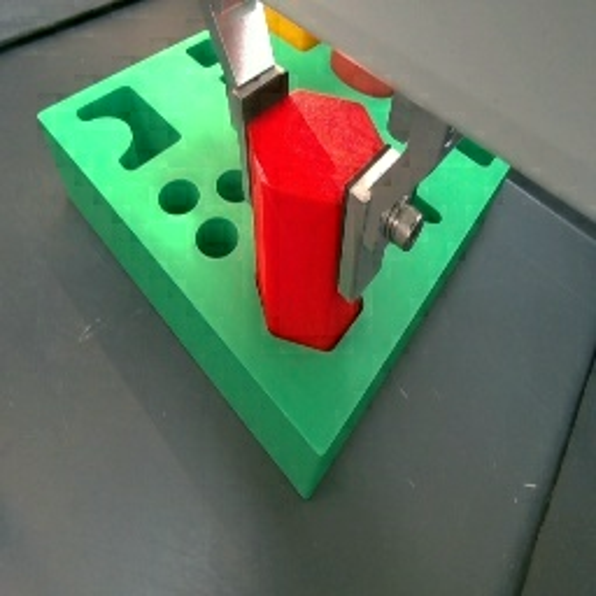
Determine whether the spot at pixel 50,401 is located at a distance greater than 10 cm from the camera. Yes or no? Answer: yes
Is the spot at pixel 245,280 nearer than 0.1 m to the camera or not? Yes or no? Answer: no
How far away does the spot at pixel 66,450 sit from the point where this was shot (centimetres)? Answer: 18.3
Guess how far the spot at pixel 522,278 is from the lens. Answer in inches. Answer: 10.4
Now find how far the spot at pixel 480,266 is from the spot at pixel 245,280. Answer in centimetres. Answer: 18.4
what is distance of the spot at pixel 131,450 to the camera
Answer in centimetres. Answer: 18.6
